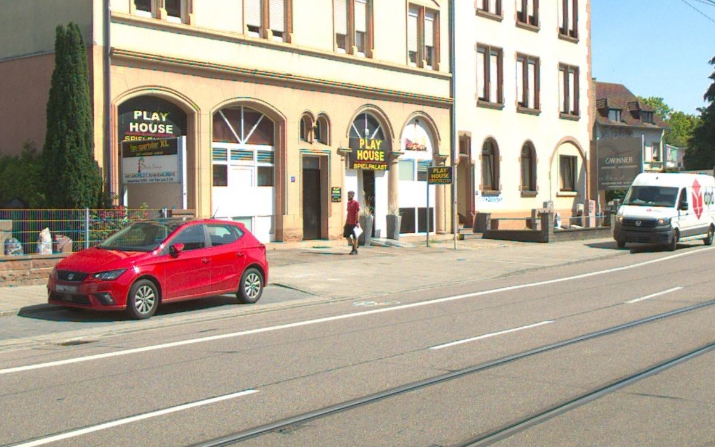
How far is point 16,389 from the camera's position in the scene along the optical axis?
948 cm

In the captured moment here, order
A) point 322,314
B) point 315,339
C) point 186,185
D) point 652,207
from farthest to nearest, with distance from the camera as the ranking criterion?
point 652,207 > point 186,185 > point 322,314 > point 315,339

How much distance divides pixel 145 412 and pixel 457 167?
30817mm

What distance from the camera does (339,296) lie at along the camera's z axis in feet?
63.0

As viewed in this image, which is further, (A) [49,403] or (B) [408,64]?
(B) [408,64]

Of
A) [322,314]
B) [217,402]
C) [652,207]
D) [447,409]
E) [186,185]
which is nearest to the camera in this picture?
[447,409]

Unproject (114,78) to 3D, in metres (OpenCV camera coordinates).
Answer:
(-5.94, -3.38, 24.35)

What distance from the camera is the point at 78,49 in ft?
76.2

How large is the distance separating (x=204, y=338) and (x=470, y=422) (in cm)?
678

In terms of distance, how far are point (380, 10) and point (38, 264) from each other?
1741 centimetres

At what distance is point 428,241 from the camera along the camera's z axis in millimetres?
32254

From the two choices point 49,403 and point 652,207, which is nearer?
point 49,403

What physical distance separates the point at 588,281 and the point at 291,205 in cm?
1088

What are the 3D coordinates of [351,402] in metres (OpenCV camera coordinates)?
(-0.05, 1.40, 8.19)

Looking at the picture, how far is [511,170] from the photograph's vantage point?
132ft

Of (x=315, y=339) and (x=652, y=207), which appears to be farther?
(x=652, y=207)

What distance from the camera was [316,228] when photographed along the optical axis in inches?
1211

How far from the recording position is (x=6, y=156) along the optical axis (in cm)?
2608

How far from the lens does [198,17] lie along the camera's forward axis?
1042 inches

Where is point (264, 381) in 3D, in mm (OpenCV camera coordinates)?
(-866, 1399, 9270)

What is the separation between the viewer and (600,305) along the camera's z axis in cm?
1592

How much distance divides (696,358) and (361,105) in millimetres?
22798

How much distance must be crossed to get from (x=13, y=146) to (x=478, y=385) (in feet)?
65.6
